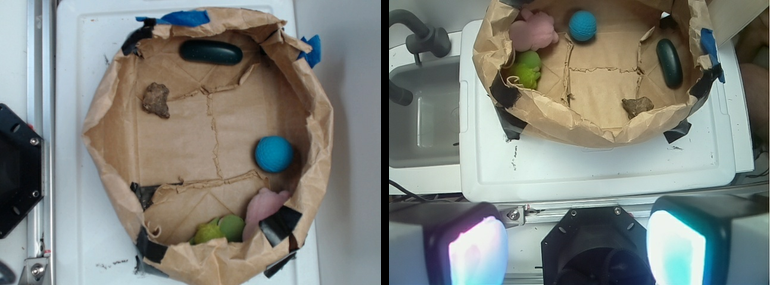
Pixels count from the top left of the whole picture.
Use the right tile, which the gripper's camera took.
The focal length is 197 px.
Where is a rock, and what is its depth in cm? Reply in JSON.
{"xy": [637, 105], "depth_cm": 26.7}
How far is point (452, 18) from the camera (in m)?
0.318
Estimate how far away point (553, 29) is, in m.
0.275
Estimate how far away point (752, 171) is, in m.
0.288
